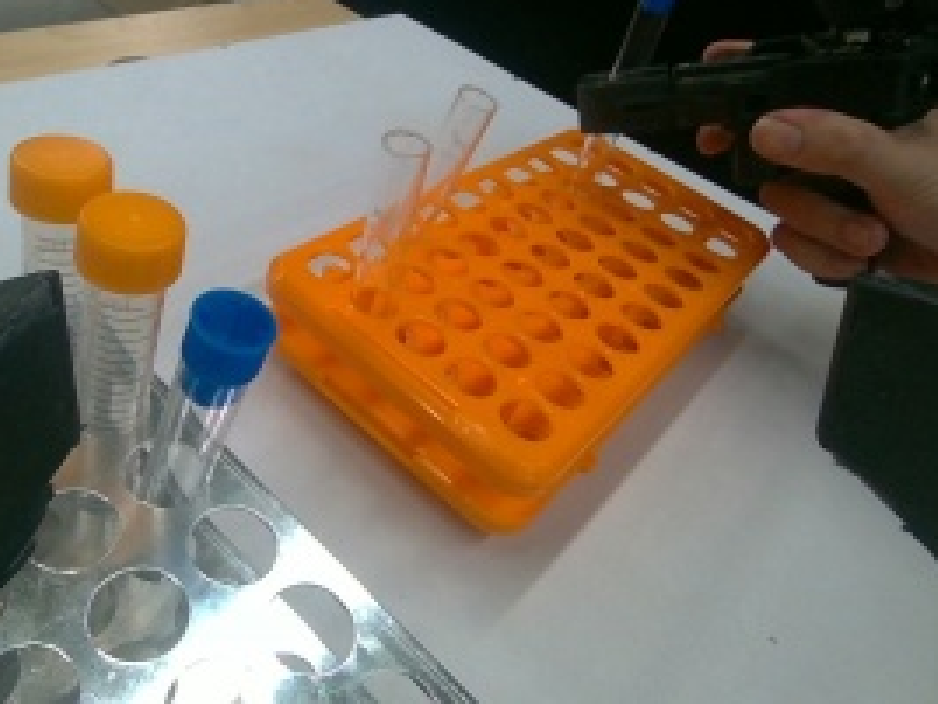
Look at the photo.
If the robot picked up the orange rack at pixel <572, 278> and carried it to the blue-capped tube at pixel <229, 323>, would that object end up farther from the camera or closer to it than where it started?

closer

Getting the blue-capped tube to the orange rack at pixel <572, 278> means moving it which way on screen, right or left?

right

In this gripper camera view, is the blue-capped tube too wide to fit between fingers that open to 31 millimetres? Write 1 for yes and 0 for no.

0

